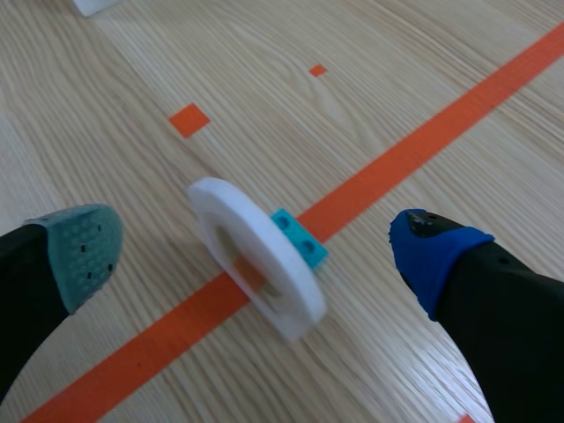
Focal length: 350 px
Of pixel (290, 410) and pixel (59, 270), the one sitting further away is pixel (290, 410).
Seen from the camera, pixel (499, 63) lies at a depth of 231 mm.
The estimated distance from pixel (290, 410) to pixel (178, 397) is 48 mm.
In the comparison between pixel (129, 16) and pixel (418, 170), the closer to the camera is pixel (418, 170).
